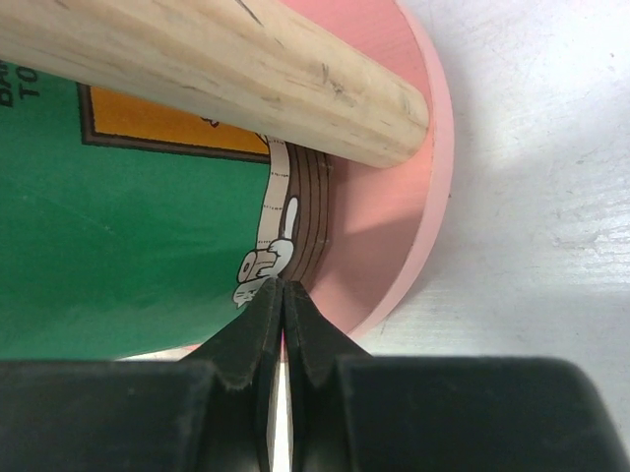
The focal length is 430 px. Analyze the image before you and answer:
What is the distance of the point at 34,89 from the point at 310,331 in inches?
2.93

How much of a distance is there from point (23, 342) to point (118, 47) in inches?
2.73

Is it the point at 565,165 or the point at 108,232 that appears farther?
the point at 565,165

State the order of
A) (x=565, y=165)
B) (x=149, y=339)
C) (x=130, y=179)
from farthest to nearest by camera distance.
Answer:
(x=565, y=165)
(x=149, y=339)
(x=130, y=179)

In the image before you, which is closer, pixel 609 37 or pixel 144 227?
pixel 144 227

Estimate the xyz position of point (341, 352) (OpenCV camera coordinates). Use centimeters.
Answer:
(0.5, 2.3, 8.4)

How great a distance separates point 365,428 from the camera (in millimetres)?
30

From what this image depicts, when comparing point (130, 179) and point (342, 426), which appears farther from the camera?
point (130, 179)

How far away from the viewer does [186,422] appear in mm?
31

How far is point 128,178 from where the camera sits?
0.314 ft

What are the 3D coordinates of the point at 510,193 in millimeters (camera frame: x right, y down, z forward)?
(68, -15, 152)

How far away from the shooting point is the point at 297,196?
0.142m

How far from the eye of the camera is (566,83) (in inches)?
5.60

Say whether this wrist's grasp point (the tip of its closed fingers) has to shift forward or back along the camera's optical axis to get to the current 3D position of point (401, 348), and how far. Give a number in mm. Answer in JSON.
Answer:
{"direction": "forward", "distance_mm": 28}

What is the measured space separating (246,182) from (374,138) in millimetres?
39

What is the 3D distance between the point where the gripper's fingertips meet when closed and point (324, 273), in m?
0.023

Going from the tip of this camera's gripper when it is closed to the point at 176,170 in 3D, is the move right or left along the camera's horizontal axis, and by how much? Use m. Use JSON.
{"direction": "left", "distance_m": 0.023}

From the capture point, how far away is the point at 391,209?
0.492 feet

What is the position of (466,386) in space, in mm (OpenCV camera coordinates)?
(11, 11, 33)

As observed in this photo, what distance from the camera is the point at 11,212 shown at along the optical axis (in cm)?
8.0

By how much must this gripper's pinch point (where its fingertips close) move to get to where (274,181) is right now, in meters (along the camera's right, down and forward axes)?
(-0.001, -0.035, -0.018)

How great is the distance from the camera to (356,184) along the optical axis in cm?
15.5

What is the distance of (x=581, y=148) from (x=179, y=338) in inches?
5.48

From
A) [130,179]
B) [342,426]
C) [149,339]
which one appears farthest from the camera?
[149,339]

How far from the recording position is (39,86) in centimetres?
7.9

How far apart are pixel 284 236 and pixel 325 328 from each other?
0.167ft
